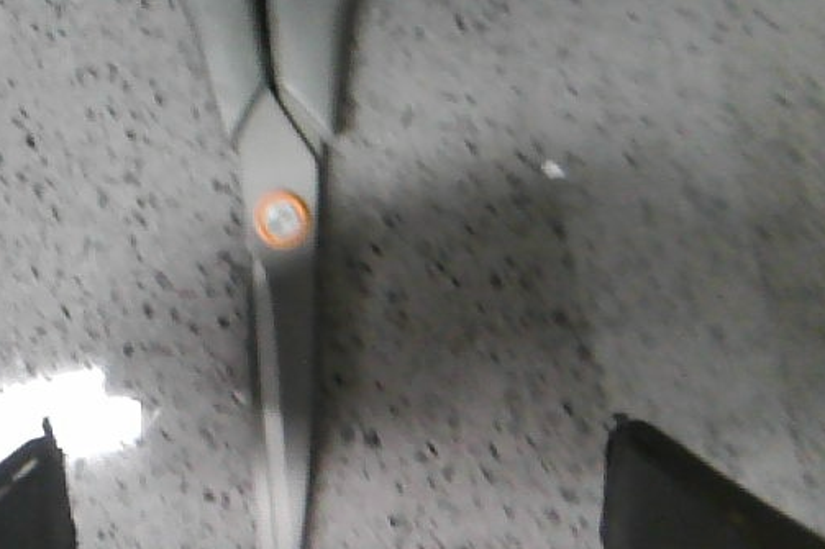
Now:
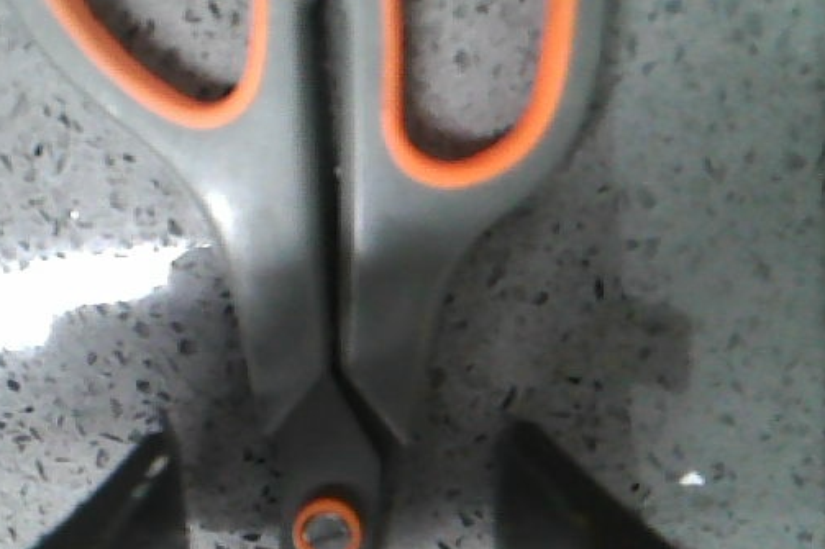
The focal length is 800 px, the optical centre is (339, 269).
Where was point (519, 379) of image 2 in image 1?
[410, 98]
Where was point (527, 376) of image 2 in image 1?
[415, 95]
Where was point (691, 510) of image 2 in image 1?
[552, 190]
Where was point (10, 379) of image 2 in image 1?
[28, 133]
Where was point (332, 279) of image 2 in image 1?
[262, 17]
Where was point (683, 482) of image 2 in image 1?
[546, 173]
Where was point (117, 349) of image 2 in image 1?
[108, 102]
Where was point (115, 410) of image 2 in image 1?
[109, 152]
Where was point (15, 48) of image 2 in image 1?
out of view
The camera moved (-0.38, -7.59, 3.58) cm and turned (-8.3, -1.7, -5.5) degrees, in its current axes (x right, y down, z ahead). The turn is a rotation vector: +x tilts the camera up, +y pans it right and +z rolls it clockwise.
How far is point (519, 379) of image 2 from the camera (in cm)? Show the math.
Same point in image 1: (410, 98)
Lens distortion: small
With the camera's turn undone = (410, 98) rotated by (8.3, 1.7, 5.5) degrees = (460, -19)
Disparity in y = -19 - 379 = -398 px
Pixels from centre = -19 - 269 = -288 px
Depth = (focal length * move down - pixels from centre * move ahead) / disparity = (800 * (-7.59) - (-288) * 3.58) / (-398) = (-6072 - (-1031.04)) / (-398) = -5040.96 / (-398) = 12.7 cm
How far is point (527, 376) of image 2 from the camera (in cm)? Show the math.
Same point in image 1: (415, 95)
Lens distortion: small
With the camera's turn undone = (415, 95) rotated by (8.3, 1.7, 5.5) degrees = (466, -22)
Disparity in y = -22 - 376 = -398 px
Pixels from centre = -22 - 269 = -291 px
Depth = (focal length * move down - pixels from centre * move ahead) / disparity = (800 * (-7.59) - (-291) * 3.58) / (-398) = (-6072 - (-1041.78)) / (-398) = -5030.22 / (-398) = 12.6 cm
